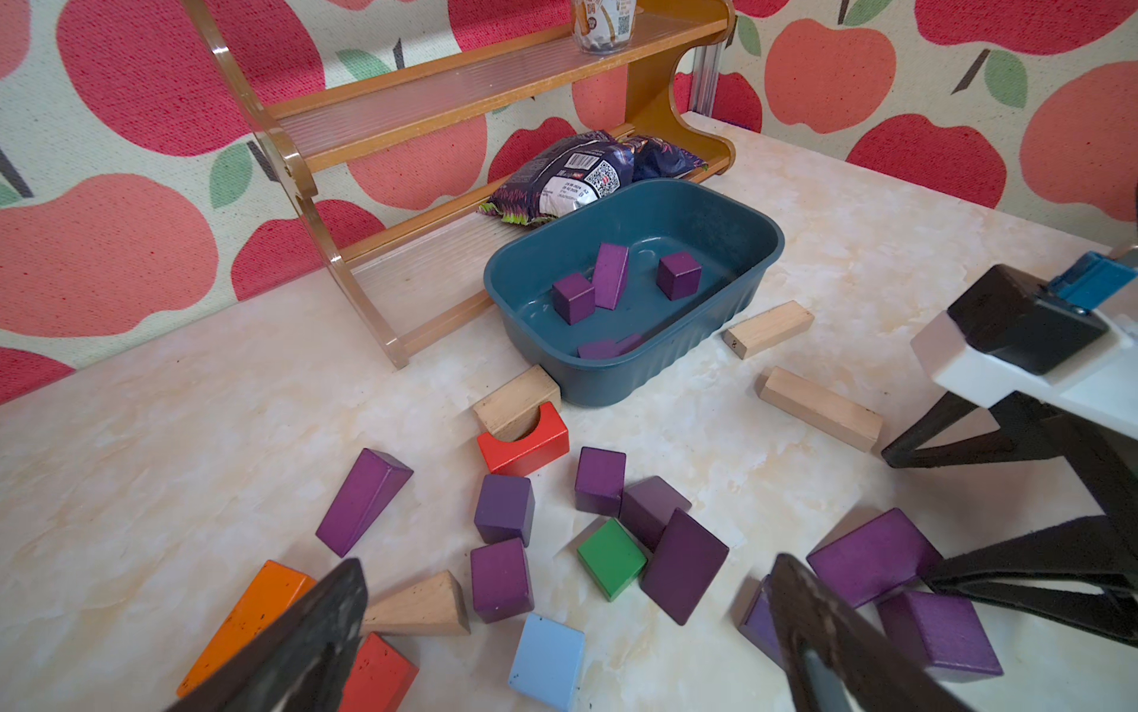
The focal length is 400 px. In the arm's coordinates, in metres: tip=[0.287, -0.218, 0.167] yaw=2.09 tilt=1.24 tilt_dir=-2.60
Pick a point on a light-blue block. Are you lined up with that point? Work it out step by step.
Light-blue block: at (547, 654)
Spot straight below the gripper: (578, 665)
Gap right in the image ≈ -0.015 m
Gap up in the image ≈ 0.005 m
Image right, in the arm's axes = (cos(yaw), sin(yaw)) = (cos(2.09), sin(2.09)) = (-0.496, 0.868)
Image up, in the arm's axes = (-sin(yaw), cos(yaw)) = (-0.868, -0.496)
Move = gap right × image right + gap up × image up = -0.015 × (-0.496, 0.868) + 0.005 × (-0.868, -0.496) = (0.003, -0.015) m
New position = tip + move = (0.287, -0.218) + (0.003, -0.015) = (0.290, -0.233) m
Length of the move = √(0.003² + (-0.015)²) = 0.015 m
Lined up (within 0.02 m)? 0.015 < 0.02, so yes
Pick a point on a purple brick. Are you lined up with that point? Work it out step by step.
Purple brick: at (503, 579)
Spot straight below the gripper: (578, 665)
Gap right in the image ≈ -0.039 m
Gap up in the image ≈ 0.035 m
Image right, in the arm's axes = (cos(yaw), sin(yaw)) = (cos(2.09), sin(2.09)) = (-0.496, 0.868)
Image up, in the arm's axes = (-sin(yaw), cos(yaw)) = (-0.868, -0.496)
Move = gap right × image right + gap up × image up = -0.039 × (-0.496, 0.868) + 0.035 × (-0.868, -0.496) = (-0.011, -0.051) m
New position = tip + move = (0.287, -0.218) + (-0.011, -0.051) = (0.276, -0.269) m
Length of the move = √((-0.011)² + (-0.051)²) = 0.052 m
Lined up (within 0.02 m)? 0.052 ≥ 0.02, so no
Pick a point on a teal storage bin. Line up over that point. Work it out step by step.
Teal storage bin: at (623, 377)
Spot straight below the gripper: (578, 665)
Gap right in the image ≈ 0.035 m
Gap up in the image ≈ 0.148 m
Image right, in the arm's axes = (cos(yaw), sin(yaw)) = (cos(2.09), sin(2.09)) = (-0.496, 0.868)
Image up, in the arm's axes = (-sin(yaw), cos(yaw)) = (-0.868, -0.496)
Move = gap right × image right + gap up × image up = 0.035 × (-0.496, 0.868) + 0.148 × (-0.868, -0.496) = (-0.146, -0.043) m
New position = tip + move = (0.287, -0.218) + (-0.146, -0.043) = (0.141, -0.261) m
Length of the move = √((-0.146)² + (-0.043)²) = 0.152 m
Lined up already (within 0.02 m)? 0.152 ≥ 0.02, so no
